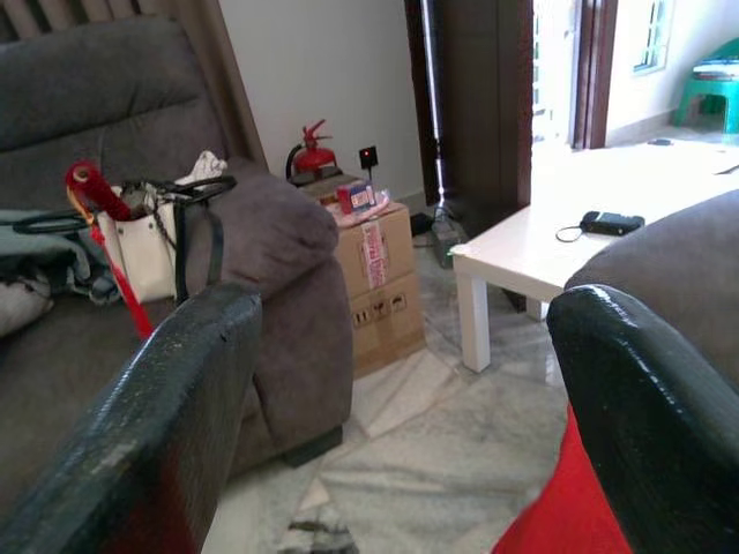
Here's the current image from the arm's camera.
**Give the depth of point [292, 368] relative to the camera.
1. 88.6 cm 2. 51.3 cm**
1.

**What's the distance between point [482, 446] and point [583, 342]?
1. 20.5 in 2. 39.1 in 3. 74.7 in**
2.

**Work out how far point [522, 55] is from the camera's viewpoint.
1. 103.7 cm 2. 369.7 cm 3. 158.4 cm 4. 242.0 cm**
1.

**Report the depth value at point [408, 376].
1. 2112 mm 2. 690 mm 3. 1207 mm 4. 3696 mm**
3.

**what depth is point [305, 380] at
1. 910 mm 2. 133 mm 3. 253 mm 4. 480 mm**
1.

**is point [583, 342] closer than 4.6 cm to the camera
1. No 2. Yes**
1.

